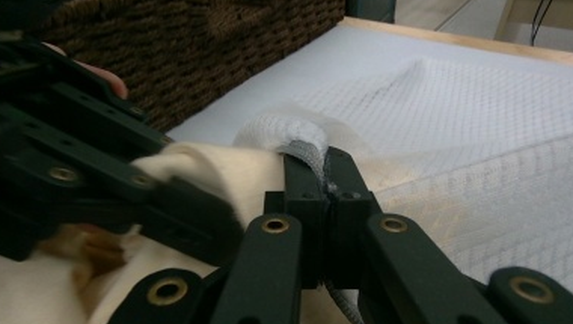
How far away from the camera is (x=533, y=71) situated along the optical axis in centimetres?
31.8

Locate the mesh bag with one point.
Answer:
(293, 139)

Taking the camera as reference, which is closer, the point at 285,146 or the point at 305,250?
the point at 305,250

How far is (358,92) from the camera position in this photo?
315 mm

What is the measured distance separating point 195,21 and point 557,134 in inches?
11.82

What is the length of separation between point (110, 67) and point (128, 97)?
0.086 feet

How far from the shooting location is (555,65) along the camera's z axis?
12.76 inches

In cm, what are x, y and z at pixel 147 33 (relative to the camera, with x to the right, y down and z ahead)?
(-10.5, -9.6, 24.9)

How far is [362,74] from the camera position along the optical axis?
34.2 centimetres

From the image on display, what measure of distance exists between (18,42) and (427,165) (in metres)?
0.23

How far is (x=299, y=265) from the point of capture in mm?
62

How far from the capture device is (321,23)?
0.41 metres

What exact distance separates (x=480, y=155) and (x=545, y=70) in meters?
0.17

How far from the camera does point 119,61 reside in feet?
0.80

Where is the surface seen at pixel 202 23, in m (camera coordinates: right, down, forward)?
(-0.071, -0.118, 0.281)

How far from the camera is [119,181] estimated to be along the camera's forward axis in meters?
0.08

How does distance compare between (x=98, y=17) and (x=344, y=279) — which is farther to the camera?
(x=98, y=17)

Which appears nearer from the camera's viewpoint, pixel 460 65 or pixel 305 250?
pixel 305 250

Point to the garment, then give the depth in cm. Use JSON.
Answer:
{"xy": [204, 172], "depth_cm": 10.9}
